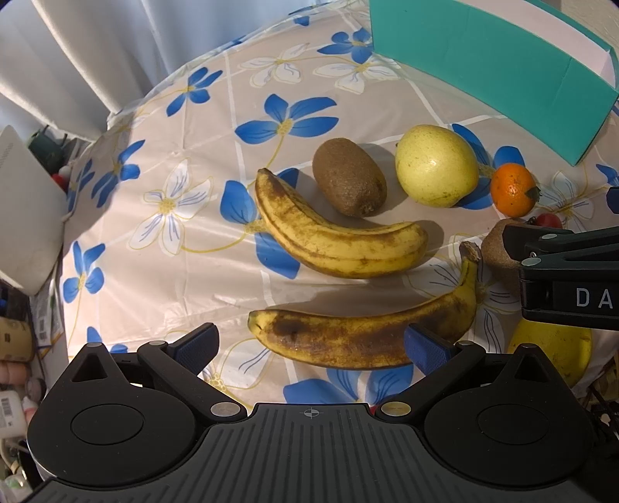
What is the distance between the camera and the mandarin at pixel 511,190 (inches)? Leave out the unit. 6.7
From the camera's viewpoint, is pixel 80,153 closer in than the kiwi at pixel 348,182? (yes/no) No.
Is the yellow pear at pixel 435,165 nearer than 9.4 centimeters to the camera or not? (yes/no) No.
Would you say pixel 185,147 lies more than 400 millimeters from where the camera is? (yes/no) No.
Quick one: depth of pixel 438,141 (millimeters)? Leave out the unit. 172
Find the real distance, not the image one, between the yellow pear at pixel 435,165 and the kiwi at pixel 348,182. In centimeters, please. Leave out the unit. 6.1
